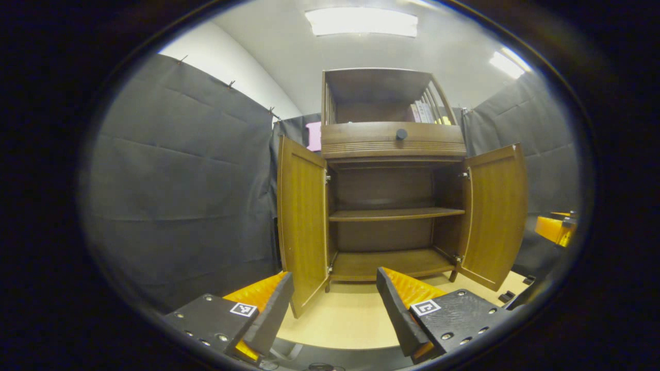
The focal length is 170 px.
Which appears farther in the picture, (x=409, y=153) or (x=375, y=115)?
(x=375, y=115)

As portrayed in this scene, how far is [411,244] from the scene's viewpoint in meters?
0.888

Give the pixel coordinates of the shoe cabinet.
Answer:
(393,169)

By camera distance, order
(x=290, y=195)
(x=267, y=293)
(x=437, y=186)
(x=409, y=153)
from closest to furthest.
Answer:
(x=267, y=293)
(x=290, y=195)
(x=409, y=153)
(x=437, y=186)

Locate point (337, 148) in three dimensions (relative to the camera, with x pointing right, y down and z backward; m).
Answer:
(0.035, -0.179, -0.621)

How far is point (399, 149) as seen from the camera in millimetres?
557

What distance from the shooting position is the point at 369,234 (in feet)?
3.073

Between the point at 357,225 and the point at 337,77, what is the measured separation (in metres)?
1.010

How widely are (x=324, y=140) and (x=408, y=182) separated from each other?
1.923 ft

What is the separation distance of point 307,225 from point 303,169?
0.189m

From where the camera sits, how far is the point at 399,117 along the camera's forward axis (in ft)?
3.001

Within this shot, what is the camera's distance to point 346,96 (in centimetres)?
92.9

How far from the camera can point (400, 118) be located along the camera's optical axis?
2.992 ft

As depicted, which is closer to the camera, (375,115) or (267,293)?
(267,293)

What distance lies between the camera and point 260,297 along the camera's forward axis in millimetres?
88

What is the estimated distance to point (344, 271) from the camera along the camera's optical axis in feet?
2.199

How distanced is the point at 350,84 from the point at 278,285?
1.082 meters

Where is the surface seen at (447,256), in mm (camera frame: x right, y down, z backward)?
(587, 379, -596)
